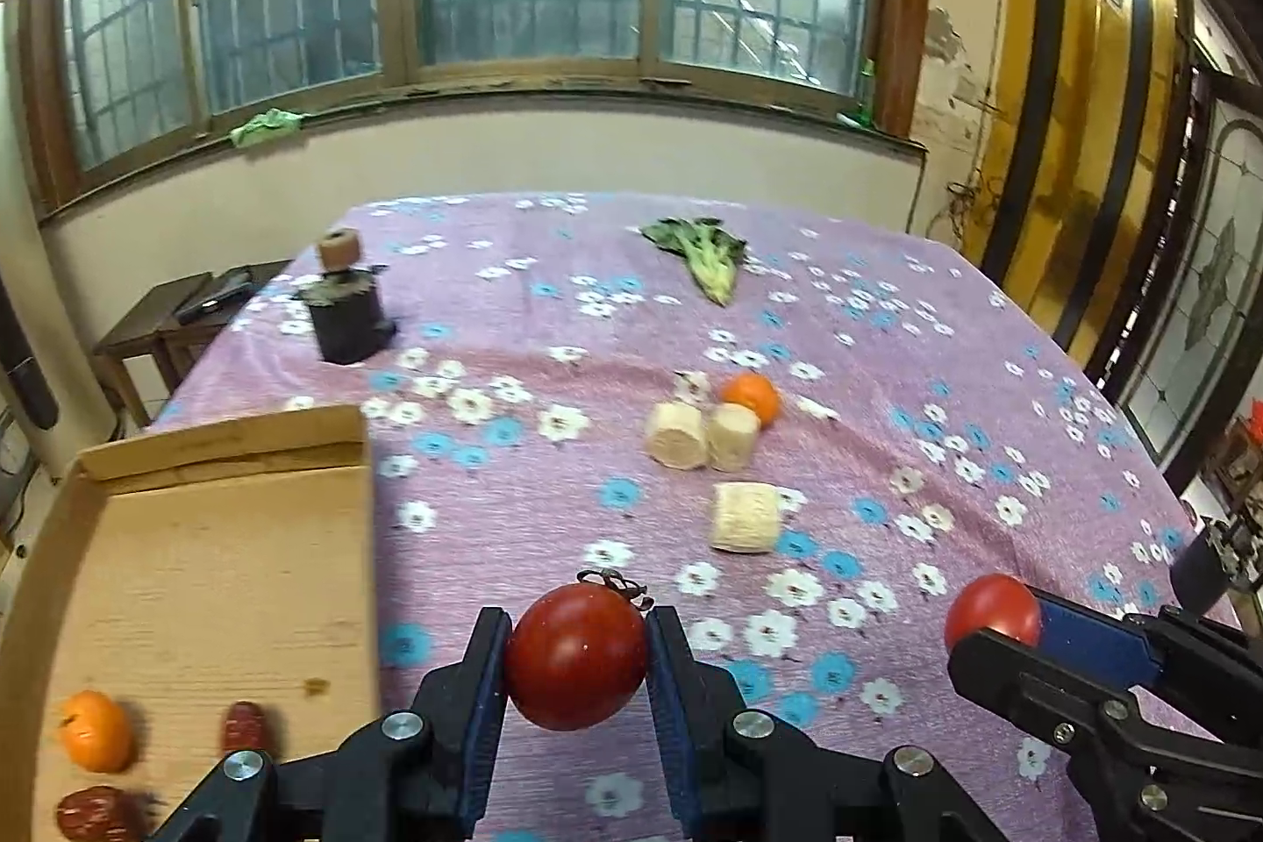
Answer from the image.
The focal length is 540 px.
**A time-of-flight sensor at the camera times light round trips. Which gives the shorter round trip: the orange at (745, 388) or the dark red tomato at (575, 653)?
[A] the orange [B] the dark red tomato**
B

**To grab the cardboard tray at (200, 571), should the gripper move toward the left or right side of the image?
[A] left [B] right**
A

